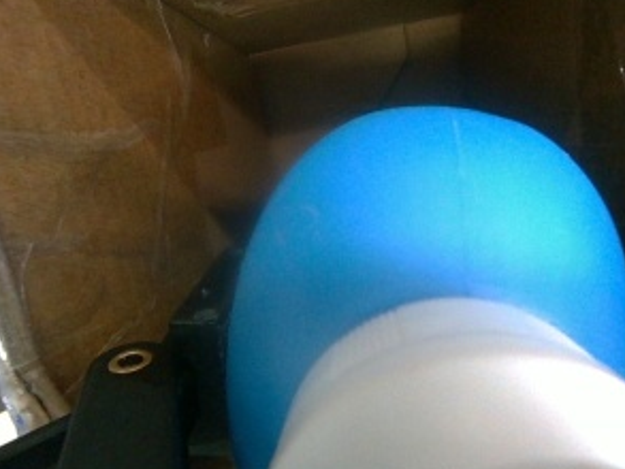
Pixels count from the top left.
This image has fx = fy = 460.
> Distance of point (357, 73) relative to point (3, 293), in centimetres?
17.5
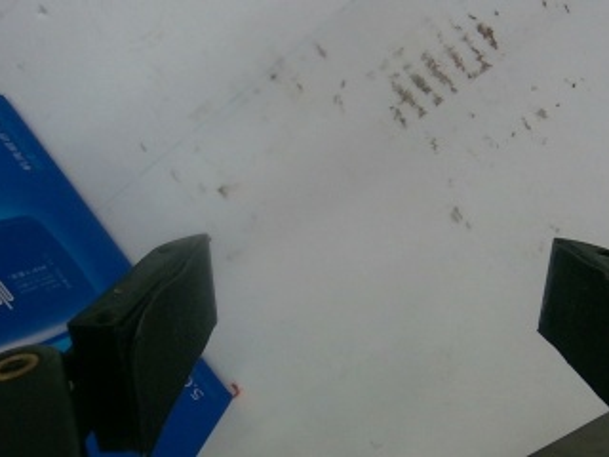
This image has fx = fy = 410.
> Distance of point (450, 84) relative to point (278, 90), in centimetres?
10.1
